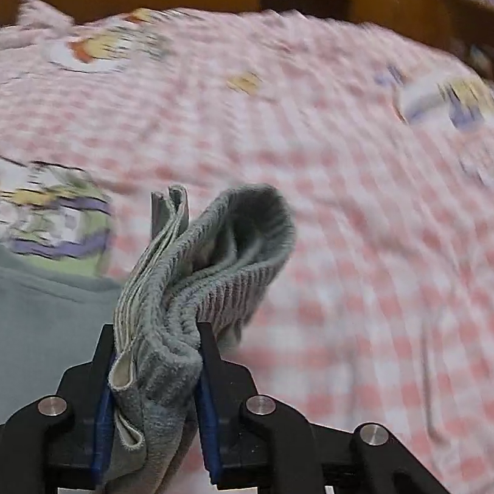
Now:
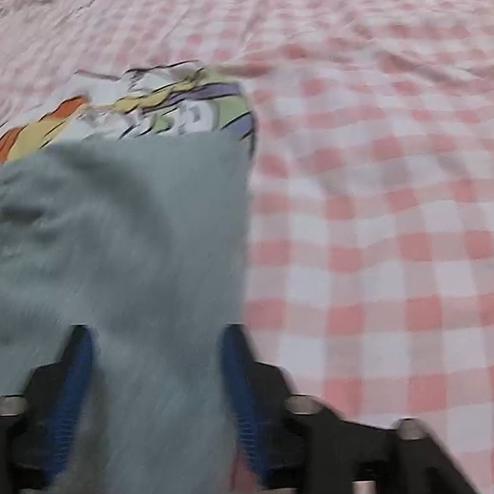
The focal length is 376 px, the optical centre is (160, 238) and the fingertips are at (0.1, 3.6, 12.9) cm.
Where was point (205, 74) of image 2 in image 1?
[85, 186]
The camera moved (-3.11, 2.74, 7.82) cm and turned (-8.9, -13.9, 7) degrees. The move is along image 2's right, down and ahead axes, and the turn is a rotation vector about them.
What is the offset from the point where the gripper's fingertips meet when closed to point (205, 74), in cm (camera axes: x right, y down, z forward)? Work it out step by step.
Match in image 1: (85, 186)
Lens distortion: too large to triangulate
Depth ≈ 27.9 cm
Right of the camera ≈ 3.7 cm
Down from the camera ≈ -13.2 cm
From the fingertips = (right, down, depth) - fingertips = (3.7, -13.2, 27.9) - (0.1, 3.6, 12.9) = (3.6, -16.8, 15.0) cm
If I closed now, would that point be between the fingertips? no
